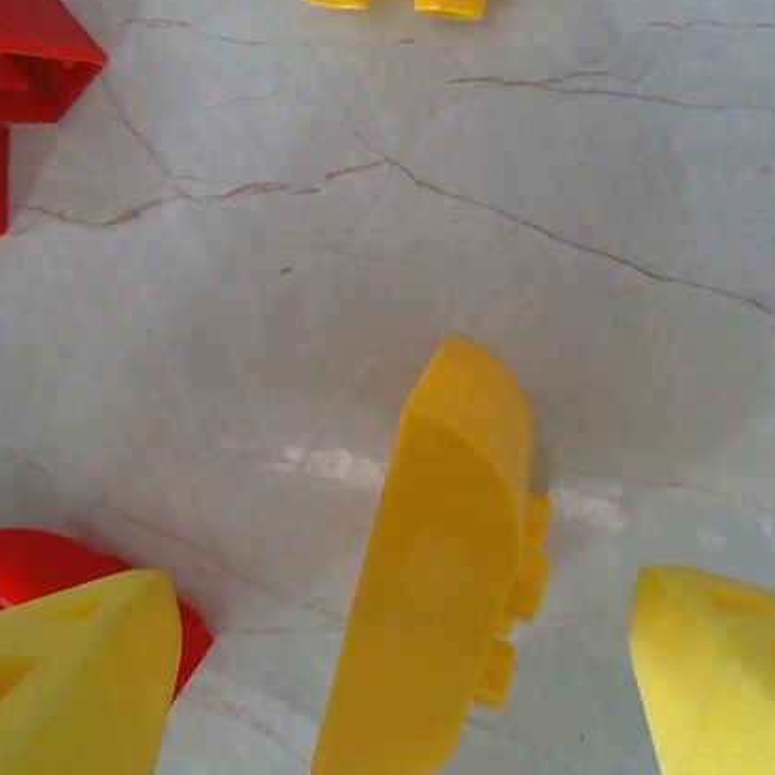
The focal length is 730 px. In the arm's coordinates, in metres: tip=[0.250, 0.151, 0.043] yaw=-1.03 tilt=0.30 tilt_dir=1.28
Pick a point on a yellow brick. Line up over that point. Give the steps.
Yellow brick: pixel (437, 534)
Where the gripper would land: (406, 595)
Error right in the picture ≈ 0.004 m
Error up in the picture ≈ 0.009 m
Picture right, in the arm's axes = (cos(yaw), sin(yaw)) = (cos(-1.03), sin(-1.03)) = (0.515, -0.857)
Picture up, in the arm's axes = (-sin(yaw), cos(yaw)) = (0.857, 0.515)
Move = error right × picture right + error up × picture up = 0.004 × (0.515, -0.857) + 0.009 × (0.857, 0.515) = (0.010, 0.001) m
Target = tip + move = (0.250, 0.151) + (0.010, 0.001) = (0.260, 0.152) m
Distance to move = √(0.010² + 0.001²) = 0.010 m
Lined up to begin with (within 0.02 m)? 0.010 < 0.02, so yes
